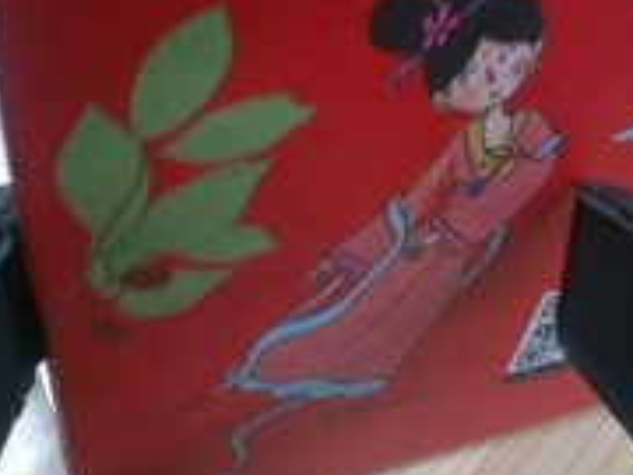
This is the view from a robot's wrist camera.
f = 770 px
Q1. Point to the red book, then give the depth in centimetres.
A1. (318, 29), 7.2 centimetres

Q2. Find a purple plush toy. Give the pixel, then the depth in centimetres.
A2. no purple plush toy in this image

